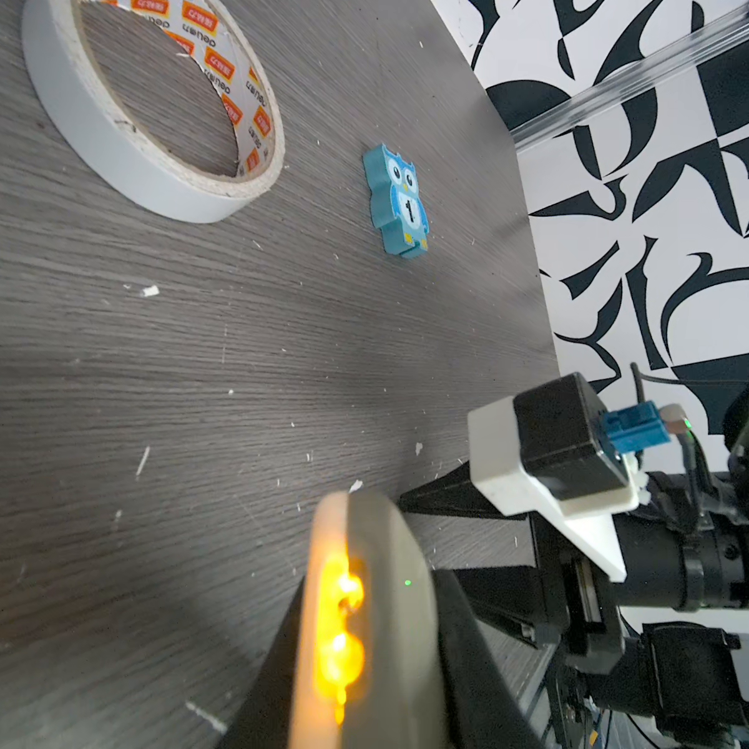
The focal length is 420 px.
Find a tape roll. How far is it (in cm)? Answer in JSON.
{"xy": [177, 191], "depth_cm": 15.1}
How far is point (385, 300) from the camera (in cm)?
29.3
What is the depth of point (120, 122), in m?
0.132
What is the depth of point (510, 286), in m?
0.568
